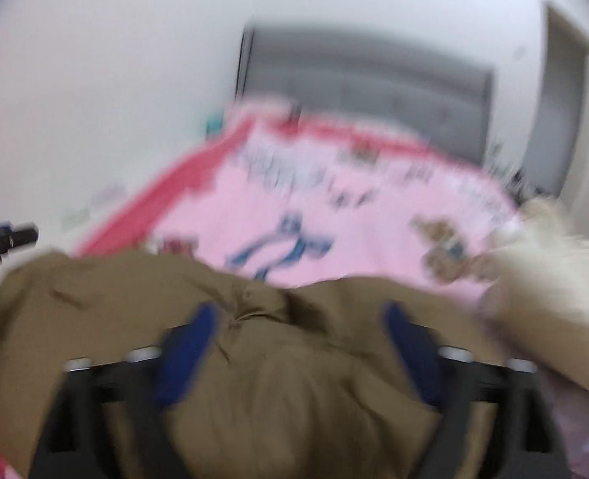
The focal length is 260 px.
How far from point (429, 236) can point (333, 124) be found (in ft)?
2.704

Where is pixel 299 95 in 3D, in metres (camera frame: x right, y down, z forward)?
(0.026, -0.822, 1.301)

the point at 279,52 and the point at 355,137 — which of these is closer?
the point at 355,137

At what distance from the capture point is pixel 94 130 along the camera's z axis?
1.846 feet

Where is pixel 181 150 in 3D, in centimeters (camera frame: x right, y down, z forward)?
(-52.2, -41.1, 105.8)

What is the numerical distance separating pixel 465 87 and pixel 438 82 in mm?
184

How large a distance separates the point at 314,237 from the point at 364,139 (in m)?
0.756

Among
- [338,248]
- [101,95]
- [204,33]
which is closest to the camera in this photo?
[338,248]

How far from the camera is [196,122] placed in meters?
1.109

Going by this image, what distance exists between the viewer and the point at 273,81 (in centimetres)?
131.0

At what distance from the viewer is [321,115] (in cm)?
130.4

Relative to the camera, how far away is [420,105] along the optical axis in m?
1.174

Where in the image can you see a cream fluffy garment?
[558,274]

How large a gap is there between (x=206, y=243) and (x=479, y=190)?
1001 millimetres

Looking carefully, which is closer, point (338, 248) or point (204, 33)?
point (338, 248)

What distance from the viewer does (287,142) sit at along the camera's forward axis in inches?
38.58

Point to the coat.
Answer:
(279, 391)

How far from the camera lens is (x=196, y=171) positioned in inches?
27.09

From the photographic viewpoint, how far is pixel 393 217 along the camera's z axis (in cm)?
56.3
